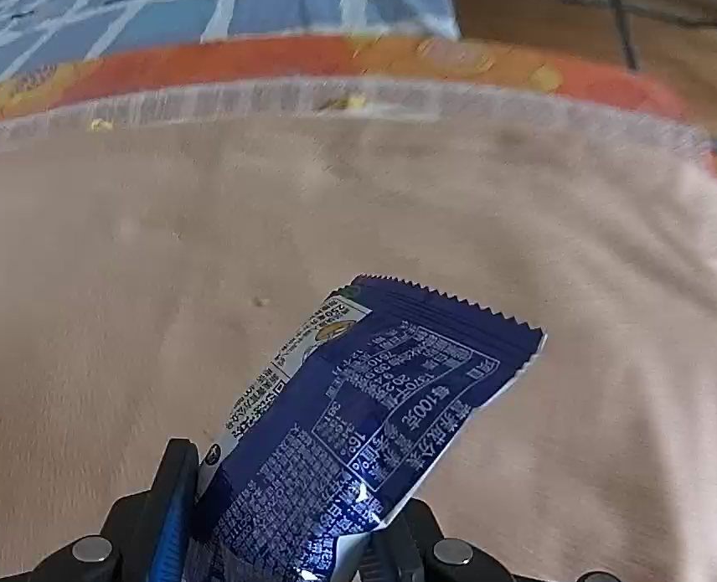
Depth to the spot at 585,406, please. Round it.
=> It's about 0.19 m away.
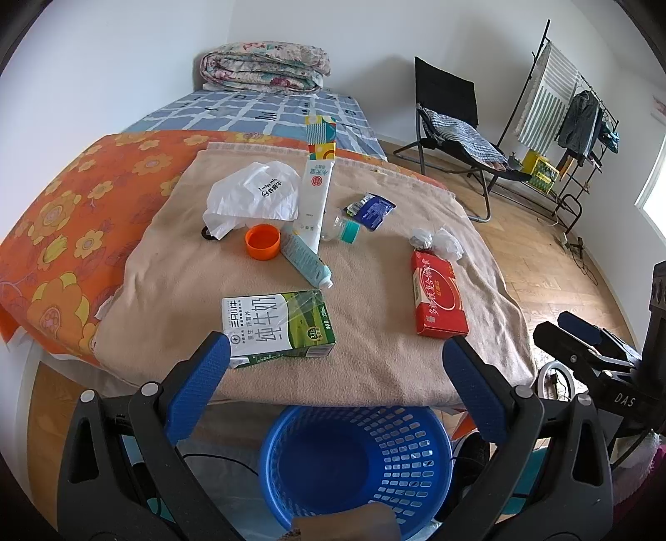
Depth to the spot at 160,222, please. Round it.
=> It's about 0.33 m away.
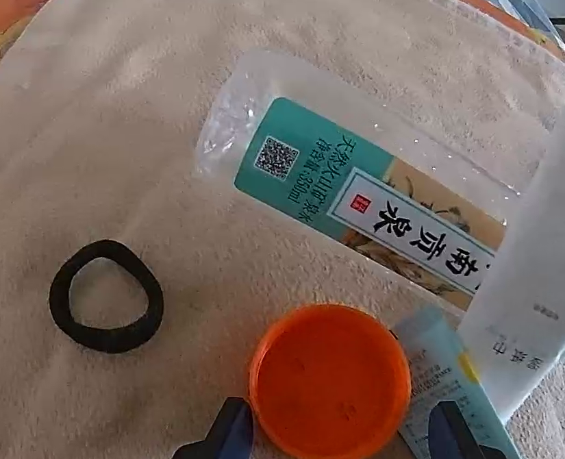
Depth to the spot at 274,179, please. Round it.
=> It's about 0.12 m away.
